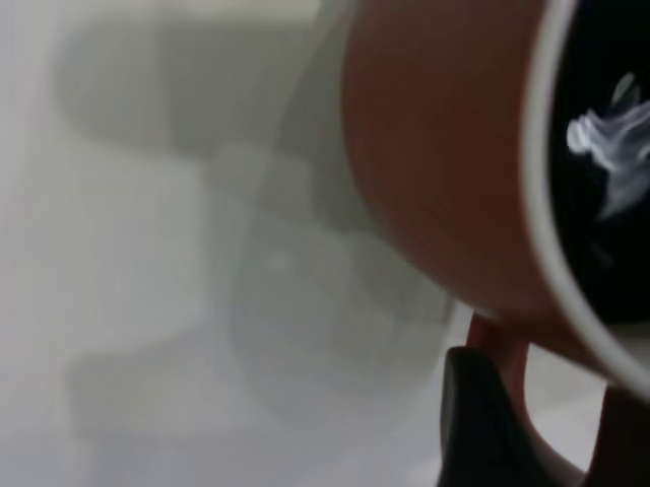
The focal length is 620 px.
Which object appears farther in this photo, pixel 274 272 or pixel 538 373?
pixel 538 373

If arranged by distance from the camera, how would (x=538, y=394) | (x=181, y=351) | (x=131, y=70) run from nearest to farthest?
(x=131, y=70)
(x=181, y=351)
(x=538, y=394)

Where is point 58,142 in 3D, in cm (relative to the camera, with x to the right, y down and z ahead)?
(-6.7, -2.7, 15.5)

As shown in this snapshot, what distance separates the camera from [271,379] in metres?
0.180

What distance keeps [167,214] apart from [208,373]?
0.155 feet

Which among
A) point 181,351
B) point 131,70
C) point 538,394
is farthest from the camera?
point 538,394

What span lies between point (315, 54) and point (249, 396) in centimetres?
9.7

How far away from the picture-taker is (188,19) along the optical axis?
0.152 metres

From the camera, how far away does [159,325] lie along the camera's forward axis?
0.561 ft

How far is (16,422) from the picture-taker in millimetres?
172

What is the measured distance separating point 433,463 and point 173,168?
11.9cm

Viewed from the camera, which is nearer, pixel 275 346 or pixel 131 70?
pixel 131 70

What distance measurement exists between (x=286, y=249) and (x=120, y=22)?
69mm

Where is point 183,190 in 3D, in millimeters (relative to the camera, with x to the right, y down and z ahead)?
(-39, -16, 163)

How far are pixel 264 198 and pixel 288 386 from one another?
5.6 centimetres

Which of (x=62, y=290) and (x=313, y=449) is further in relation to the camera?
(x=313, y=449)

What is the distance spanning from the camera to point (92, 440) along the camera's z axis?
0.177m

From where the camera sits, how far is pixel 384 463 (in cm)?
19.3

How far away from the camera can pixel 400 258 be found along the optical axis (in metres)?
0.177

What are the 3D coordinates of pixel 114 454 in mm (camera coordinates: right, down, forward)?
(-62, 58, 179)

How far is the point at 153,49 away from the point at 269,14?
0.030 meters

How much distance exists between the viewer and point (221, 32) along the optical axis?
0.506ft

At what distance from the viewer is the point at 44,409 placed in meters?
0.172
